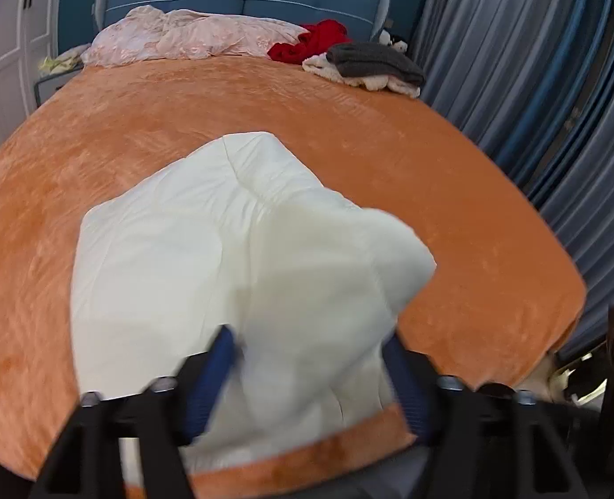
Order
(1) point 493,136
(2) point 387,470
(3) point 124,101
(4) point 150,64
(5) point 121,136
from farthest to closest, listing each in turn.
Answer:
(1) point 493,136 > (4) point 150,64 > (3) point 124,101 > (5) point 121,136 > (2) point 387,470

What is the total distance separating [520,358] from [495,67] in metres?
1.571

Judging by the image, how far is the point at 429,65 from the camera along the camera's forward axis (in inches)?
58.81

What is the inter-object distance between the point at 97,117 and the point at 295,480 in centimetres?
85.2

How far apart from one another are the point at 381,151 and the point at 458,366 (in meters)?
0.512

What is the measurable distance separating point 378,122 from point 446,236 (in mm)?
468

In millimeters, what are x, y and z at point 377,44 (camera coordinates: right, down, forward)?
(312, -928, 952)

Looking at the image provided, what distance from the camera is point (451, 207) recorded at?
53.2cm

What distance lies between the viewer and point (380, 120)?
768mm

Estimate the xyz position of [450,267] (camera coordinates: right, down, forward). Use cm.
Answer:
(23.3, 2.7, 40.1)

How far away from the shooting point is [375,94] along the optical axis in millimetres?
983

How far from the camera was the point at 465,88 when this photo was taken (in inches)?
50.22

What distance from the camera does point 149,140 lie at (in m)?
0.465

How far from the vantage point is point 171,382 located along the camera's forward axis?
2.67 inches

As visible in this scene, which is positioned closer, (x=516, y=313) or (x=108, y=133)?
(x=516, y=313)

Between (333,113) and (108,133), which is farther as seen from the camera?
(333,113)

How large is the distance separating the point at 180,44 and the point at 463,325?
4.850 ft

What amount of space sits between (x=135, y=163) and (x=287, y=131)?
0.332 meters

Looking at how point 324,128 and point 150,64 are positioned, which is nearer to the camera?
point 324,128

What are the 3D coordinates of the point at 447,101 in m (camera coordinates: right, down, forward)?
(0.918, -0.987, 1.434)

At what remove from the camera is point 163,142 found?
467 millimetres

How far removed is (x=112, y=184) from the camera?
0.368 metres

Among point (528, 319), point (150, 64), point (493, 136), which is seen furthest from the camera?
point (493, 136)
